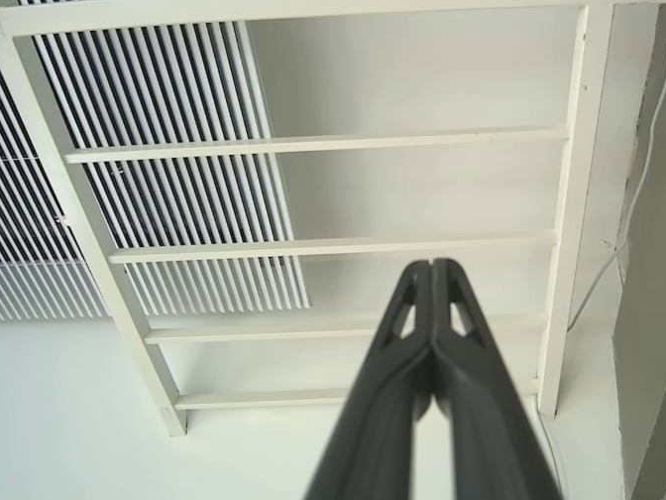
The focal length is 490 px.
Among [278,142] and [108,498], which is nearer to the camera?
[278,142]

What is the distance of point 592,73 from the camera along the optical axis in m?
0.642

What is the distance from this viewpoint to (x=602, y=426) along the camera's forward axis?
101.3 cm

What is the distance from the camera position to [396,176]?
105.6 centimetres

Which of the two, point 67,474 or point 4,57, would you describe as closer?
point 4,57

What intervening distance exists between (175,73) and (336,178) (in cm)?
38.5

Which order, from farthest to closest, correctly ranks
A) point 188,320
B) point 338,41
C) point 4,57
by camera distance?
point 188,320
point 338,41
point 4,57

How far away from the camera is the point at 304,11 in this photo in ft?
2.202

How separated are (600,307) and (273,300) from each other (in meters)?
0.741

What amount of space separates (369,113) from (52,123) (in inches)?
21.35

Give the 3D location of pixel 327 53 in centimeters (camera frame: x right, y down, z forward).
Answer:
(-1.0, -38.1, 94.2)

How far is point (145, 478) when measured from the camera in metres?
1.194

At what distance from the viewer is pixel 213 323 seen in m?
1.128

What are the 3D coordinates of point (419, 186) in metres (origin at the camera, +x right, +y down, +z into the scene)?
(0.192, -0.141, 1.060)

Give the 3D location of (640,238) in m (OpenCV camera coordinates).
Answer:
(0.595, -0.021, 0.860)

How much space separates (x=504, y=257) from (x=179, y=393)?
816mm

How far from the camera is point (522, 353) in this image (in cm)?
104.6

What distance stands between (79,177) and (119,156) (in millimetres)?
71

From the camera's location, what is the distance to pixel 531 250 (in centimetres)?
107.9

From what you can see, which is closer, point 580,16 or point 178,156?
point 580,16

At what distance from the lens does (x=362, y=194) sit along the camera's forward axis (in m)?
1.093

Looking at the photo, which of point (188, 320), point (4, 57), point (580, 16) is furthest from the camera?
point (188, 320)

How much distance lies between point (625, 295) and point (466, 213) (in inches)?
15.12
